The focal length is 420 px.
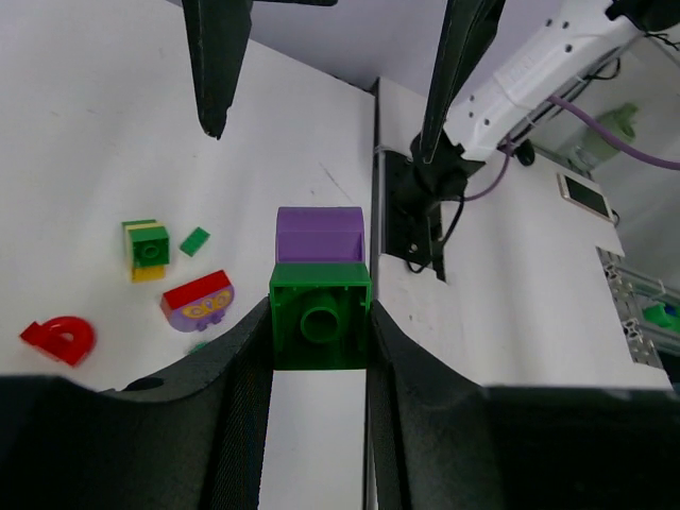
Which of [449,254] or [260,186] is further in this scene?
[449,254]

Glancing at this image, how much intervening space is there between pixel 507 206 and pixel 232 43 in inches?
27.63

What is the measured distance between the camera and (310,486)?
1.279 ft

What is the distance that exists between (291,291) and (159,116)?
18.84 inches

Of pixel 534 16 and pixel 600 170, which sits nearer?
pixel 534 16

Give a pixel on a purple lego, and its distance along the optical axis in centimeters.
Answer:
(319,236), 14.7 centimeters

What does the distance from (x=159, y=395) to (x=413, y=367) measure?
4.9cm

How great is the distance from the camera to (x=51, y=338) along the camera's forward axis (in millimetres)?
341

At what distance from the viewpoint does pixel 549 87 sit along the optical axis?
16.79 inches

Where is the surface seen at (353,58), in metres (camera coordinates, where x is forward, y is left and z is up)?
(0.740, -0.026, 0.355)

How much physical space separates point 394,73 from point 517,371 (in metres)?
0.553

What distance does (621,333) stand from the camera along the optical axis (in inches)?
28.98

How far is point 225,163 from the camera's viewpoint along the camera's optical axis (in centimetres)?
52.8

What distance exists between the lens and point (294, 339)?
0.445 ft

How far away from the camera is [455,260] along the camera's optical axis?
2.109 ft

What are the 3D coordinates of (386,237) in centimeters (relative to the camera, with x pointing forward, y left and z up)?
(57.6, -6.6, 2.8)

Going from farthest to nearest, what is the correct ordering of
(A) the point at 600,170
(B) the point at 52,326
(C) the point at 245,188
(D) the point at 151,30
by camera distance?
(A) the point at 600,170
(D) the point at 151,30
(C) the point at 245,188
(B) the point at 52,326

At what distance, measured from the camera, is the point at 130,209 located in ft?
1.452

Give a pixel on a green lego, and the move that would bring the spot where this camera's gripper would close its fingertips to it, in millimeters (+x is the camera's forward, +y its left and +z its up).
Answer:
(319, 317), offset (-14, 0, -2)
